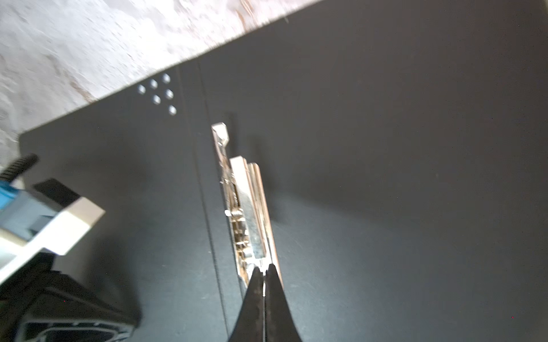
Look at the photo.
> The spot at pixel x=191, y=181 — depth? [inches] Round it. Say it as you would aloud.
seven inches
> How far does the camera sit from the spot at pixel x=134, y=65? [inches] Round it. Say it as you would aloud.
eight inches
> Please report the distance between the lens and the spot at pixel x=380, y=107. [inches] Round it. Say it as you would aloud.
five inches
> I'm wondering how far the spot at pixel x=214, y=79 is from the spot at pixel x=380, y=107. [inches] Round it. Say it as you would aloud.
five inches
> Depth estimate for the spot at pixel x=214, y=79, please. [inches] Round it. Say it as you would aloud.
seven inches
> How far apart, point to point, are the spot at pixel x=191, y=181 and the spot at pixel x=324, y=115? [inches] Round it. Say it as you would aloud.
five inches
